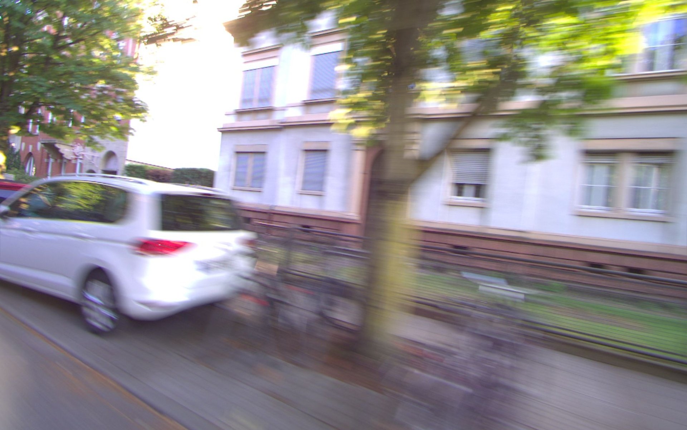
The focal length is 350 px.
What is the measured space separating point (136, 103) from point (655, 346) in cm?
1290

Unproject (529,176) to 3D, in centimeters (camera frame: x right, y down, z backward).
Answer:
(519, -130, -995)

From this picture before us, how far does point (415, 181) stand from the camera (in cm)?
359

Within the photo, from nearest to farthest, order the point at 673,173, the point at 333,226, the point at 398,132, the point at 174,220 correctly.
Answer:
the point at 398,132 < the point at 174,220 < the point at 673,173 < the point at 333,226

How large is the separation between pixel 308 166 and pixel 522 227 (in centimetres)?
801

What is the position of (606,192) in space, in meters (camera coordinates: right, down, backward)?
(7.09, -0.83, -9.59)

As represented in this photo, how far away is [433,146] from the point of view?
3.63 m

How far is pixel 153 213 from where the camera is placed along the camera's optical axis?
3668mm

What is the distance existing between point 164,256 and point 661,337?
22.5 feet

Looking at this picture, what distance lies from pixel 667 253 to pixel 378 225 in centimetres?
901

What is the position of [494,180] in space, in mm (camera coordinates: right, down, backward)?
(4406, -1245, -10402)

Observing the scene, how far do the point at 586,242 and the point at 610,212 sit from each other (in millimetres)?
993

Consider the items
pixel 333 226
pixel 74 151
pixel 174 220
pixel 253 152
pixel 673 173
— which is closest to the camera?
pixel 174 220

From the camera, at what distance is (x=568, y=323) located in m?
5.52

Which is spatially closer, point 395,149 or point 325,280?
point 395,149

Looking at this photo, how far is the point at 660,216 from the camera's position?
8.91 metres

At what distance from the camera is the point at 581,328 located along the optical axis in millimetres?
5239

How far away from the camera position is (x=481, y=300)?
6.69 m

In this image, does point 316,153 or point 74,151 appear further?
point 74,151

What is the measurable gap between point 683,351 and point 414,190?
4.33 meters

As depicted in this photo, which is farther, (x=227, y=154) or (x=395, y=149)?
(x=227, y=154)

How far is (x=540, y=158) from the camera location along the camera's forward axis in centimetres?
648

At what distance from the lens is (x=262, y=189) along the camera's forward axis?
15585 mm
